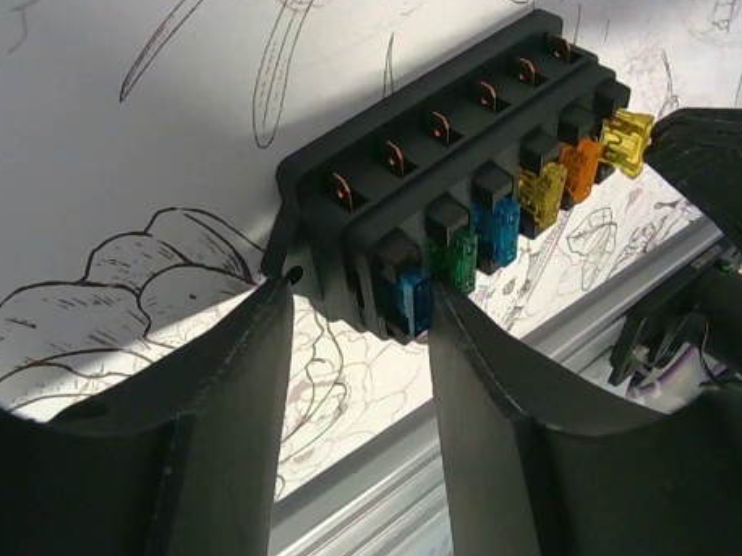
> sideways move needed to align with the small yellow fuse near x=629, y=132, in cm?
I need to move sideways to line up with the small yellow fuse near x=629, y=132, and the move is 7.7cm right.
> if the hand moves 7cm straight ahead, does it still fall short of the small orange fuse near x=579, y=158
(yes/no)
No
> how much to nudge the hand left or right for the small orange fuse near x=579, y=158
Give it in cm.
The left/right gap between the gripper fingers and the small orange fuse near x=579, y=158 measures 6.2cm right.
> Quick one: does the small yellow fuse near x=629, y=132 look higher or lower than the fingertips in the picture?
The small yellow fuse near x=629, y=132 is higher in the picture.
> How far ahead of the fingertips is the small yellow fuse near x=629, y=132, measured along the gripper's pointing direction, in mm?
Along the gripper's pointing direction, the small yellow fuse near x=629, y=132 lies ahead of the fingertips by 43mm.
